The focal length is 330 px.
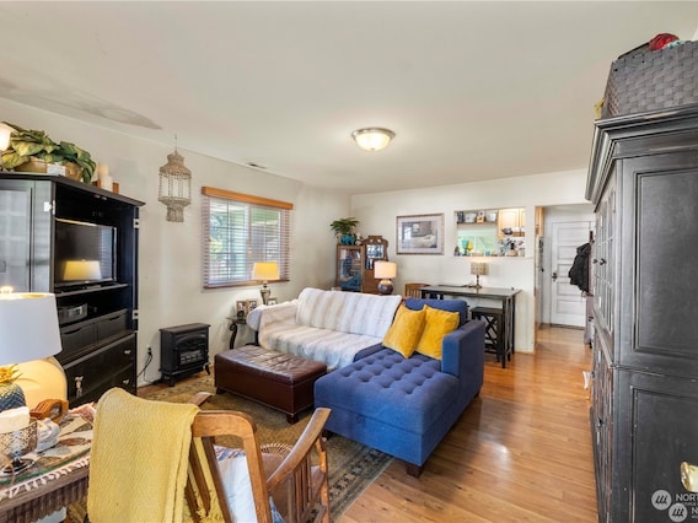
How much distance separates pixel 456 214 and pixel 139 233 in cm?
423

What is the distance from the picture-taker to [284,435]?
8.07ft

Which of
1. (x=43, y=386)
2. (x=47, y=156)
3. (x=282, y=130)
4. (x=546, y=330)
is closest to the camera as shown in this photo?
(x=43, y=386)

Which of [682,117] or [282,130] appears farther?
[282,130]

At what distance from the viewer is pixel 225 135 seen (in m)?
3.14

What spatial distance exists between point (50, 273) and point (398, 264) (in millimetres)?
4597

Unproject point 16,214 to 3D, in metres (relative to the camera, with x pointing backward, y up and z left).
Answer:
(-1.96, 0.27, 1.91)

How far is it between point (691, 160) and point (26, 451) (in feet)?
7.17

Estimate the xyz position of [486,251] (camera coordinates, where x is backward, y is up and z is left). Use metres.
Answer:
(-5.12, 0.16, -2.12)

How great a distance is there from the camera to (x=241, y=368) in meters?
2.95

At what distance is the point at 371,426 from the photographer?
2.14m

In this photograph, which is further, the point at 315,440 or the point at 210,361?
the point at 210,361

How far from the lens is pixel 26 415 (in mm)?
1102

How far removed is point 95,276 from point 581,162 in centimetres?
502

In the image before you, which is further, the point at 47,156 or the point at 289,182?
the point at 289,182

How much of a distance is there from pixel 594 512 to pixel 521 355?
2999mm

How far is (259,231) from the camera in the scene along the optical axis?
4603 mm

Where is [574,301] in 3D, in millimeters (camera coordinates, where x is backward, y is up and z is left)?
(-6042, -732, -4138)

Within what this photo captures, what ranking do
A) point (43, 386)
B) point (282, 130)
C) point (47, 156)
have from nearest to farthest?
point (43, 386) < point (47, 156) < point (282, 130)

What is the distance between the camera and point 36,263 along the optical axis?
1.98 metres

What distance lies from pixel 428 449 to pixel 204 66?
2.64m

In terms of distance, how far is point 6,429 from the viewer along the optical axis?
3.45ft

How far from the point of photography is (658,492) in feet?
3.29
